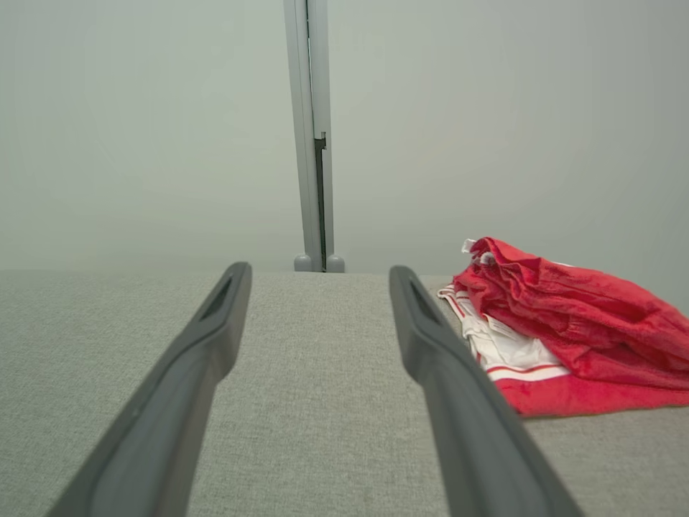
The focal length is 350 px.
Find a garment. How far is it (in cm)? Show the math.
Position in the image: (640, 360)
Endpoints: (570, 414), (613, 277)
Size in pixels = √((613 − 570)² + (414 − 277)²) = 144 px
True size ≈ 10.9 cm
Distance = focal length × true size ÷ size in pixels = 350 × 10.9 ÷ 144 = 26.5 cm
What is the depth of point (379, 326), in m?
0.354
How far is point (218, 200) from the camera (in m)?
0.739
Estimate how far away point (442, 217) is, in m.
0.695
